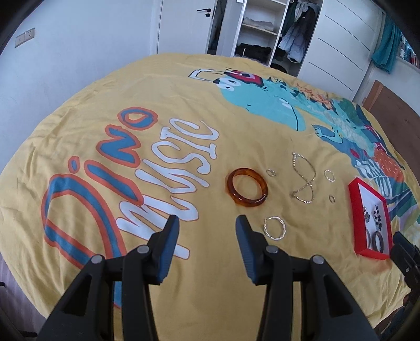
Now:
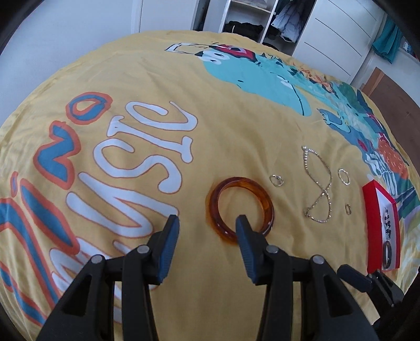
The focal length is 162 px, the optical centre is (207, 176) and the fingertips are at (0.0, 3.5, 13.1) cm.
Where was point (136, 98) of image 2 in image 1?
[175, 116]
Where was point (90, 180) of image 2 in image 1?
[151, 163]
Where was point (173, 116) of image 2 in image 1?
[203, 130]
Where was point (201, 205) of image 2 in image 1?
[222, 182]
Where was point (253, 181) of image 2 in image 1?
[255, 171]
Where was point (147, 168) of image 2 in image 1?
[189, 160]
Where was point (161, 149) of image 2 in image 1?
[197, 149]
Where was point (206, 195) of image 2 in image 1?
[225, 177]
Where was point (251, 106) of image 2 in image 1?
[255, 124]
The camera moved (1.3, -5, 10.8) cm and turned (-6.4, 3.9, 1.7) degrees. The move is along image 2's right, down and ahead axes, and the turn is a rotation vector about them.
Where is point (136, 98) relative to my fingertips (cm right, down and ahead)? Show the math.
In image 1: (175, 116)
Lens distortion: too large to triangulate
Estimated depth ≈ 21.7 cm
Right of the camera ≈ -11.4 cm
Down from the camera ≈ -12.5 cm
Offset = (right, down, depth) - fingertips = (-11.4, -12.5, 21.7) - (0.0, 3.5, 13.1) = (-11.4, -16.0, 8.6) cm
Between the fingers? no
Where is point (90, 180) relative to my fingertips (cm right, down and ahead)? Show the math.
In image 1: (151, 163)
Lens distortion: too large to triangulate
Estimated depth ≈ 13.6 cm
Right of the camera ≈ -12.2 cm
Down from the camera ≈ 0.3 cm
Offset = (right, down, depth) - fingertips = (-12.2, 0.3, 13.6) - (0.0, 3.5, 13.1) = (-12.2, -3.2, 0.5) cm
Between the fingers? no
